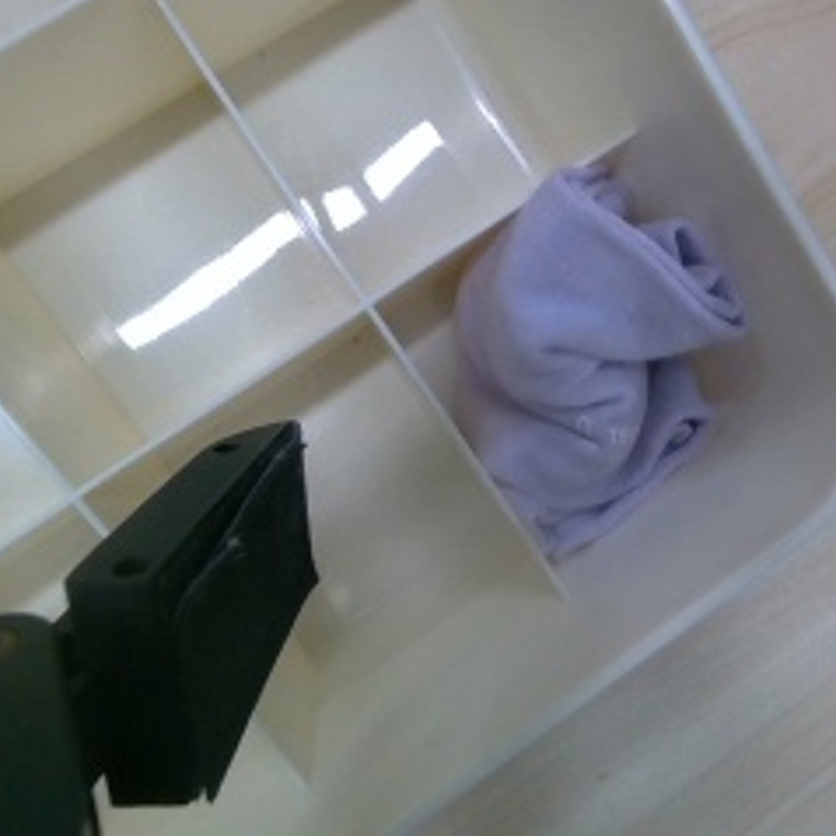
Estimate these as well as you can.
> Would the part of the cream divider tray @ (138, 208) be in the half of this photo touching the neighbouring image if the neighbour went on the left?
a: no
b: yes
b
> Should a rope on the cream divider tray @ (138, 208) be pulled rightwards to centre it in the frame?
a: no
b: yes
b
